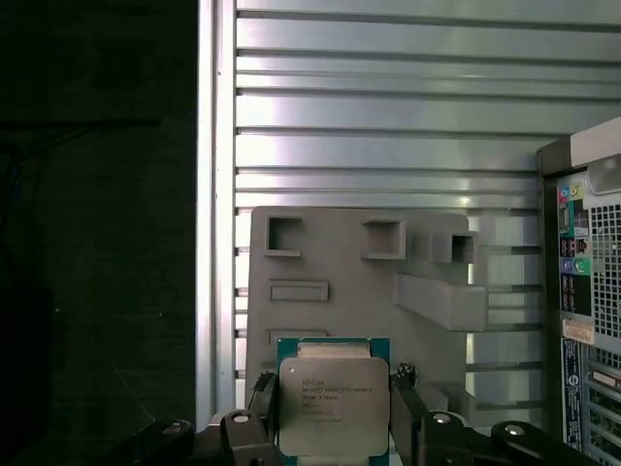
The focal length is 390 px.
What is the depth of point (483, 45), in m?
0.399
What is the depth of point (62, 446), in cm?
114.4
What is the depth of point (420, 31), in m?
0.394
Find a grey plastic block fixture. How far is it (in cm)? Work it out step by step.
Pixel: (456, 306)
Opposite edges: (437, 323), (444, 282)
Size in pixels = √((444 - 437)² + (323 - 282)²) = 42 px
Real size ≈ 2.8 cm
Distance from the camera = focal length × real size / size in pixels = 390 × 2.8 / 42 = 26.0 cm
